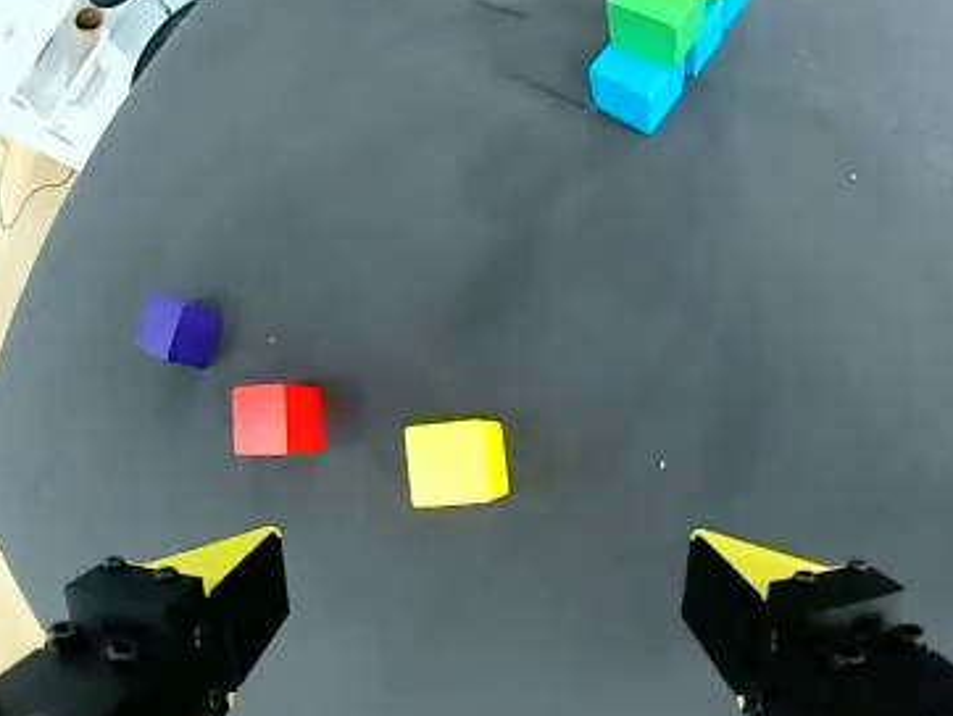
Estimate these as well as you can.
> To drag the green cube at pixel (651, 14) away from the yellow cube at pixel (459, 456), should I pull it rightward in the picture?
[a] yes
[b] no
a
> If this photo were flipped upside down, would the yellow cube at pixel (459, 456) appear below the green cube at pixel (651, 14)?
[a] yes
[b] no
b
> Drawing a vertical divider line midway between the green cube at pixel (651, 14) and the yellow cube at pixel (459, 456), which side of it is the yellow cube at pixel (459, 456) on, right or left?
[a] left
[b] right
a
